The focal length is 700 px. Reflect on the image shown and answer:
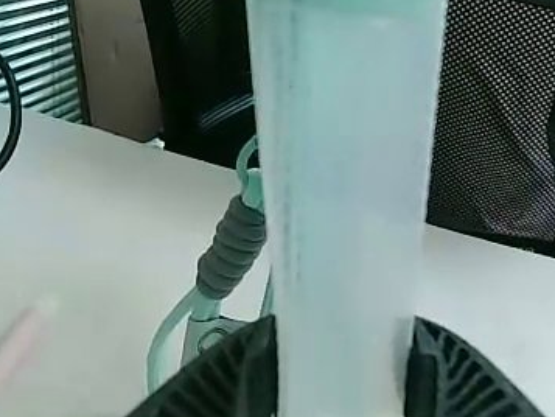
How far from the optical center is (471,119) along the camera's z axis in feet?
1.938

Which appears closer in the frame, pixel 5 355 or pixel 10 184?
pixel 5 355

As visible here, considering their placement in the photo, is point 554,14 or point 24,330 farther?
point 554,14

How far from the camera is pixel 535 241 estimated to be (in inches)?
25.97

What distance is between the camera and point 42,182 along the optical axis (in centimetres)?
44.7

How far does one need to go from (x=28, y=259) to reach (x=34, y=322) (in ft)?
0.169

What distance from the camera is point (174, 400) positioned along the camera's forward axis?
4.36 inches

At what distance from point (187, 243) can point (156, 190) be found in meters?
0.061

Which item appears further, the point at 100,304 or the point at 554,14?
the point at 554,14

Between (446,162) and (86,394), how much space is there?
41.3 cm

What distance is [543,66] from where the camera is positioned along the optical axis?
53.5 cm

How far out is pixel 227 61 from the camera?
2.226 feet

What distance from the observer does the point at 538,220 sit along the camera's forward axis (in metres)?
0.641

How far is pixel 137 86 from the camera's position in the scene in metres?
1.317

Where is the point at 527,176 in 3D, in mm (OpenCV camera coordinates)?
(227, -30, 618)

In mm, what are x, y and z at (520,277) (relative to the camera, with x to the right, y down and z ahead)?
(151, 43, 422)

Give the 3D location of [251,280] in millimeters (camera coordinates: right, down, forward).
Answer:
(-14, 40, 389)

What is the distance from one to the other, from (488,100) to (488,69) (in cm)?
3.1

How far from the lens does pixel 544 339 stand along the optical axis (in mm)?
372

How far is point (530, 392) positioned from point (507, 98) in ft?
0.991

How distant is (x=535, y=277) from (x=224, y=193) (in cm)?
20.7
